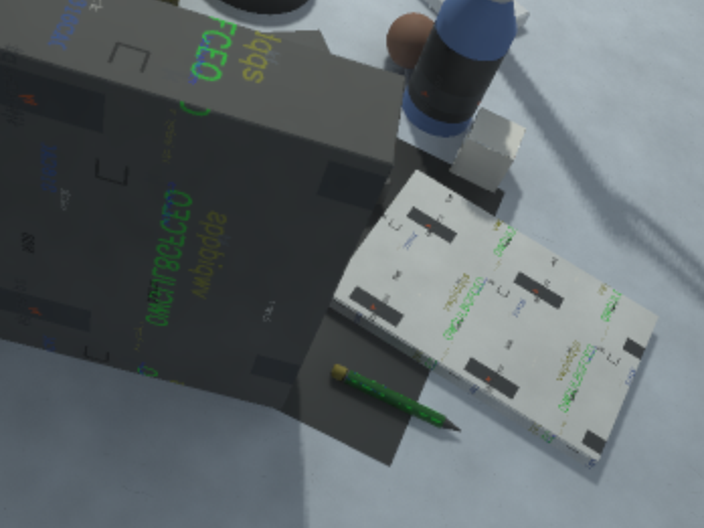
Depth comparison of the box at column 17, row 138 and the block at column 488, row 150: the farther is the block.
Of point column 464, row 440 and point column 537, row 65, the more distant from the viewpoint is point column 537, row 65.
Subtracting the depth of point column 94, row 278 from that of point column 401, row 191 gives 20 cm.
